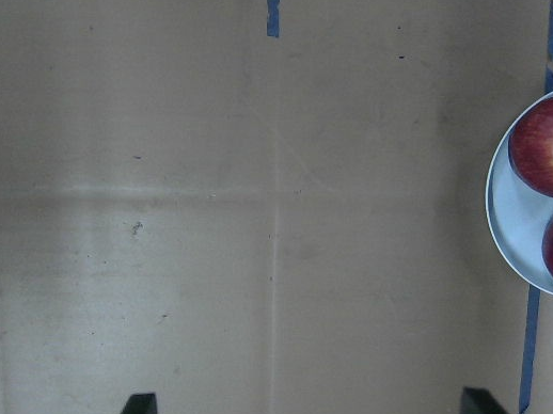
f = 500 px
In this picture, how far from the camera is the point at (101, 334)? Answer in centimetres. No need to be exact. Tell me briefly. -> From where the picture was taken, the point at (101, 334) is about 43 centimetres away.
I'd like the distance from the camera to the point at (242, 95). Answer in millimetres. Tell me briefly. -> The distance between the lens and the point at (242, 95) is 418 millimetres.
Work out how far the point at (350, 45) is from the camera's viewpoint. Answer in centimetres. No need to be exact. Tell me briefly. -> From the viewpoint of this photo, the point at (350, 45) is 41 centimetres away.
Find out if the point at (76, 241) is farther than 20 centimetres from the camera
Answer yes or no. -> yes
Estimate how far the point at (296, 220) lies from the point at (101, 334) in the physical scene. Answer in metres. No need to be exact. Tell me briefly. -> The point at (296, 220) lies at a distance from the point at (101, 334) of about 0.20 metres.
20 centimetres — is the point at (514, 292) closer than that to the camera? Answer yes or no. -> no
